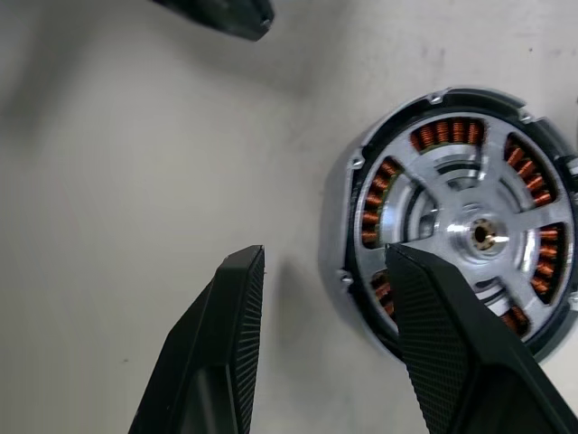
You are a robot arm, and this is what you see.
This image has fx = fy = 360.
**Estimate the distance from the camera to the spoked rotor at (474, 235). Report lengths in inches. Return JSON.**
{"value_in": 4.8}

**Taking 7 in as the threshold, is the point at (252, 32) beyond it from the camera? Return JSON.**
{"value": false}

**which one is more distant the point at (484, 41) or the point at (121, 362)
Return JSON.**
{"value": "point at (484, 41)"}

**Please give distance of the spoked rotor at (474, 235) from the point at (518, 173). Report lengths in inches. Return JSON.**
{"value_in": 1.2}

**Give me the range from the camera to the point at (518, 173). Report lengths in inches. Return JSON.**
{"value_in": 5.0}

**Distance of the point at (322, 316) from the lens, in inches? Return JSON.**
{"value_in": 5.1}

**What distance separates the point at (457, 410) from the camera, in inches? Return JSON.**
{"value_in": 2.5}

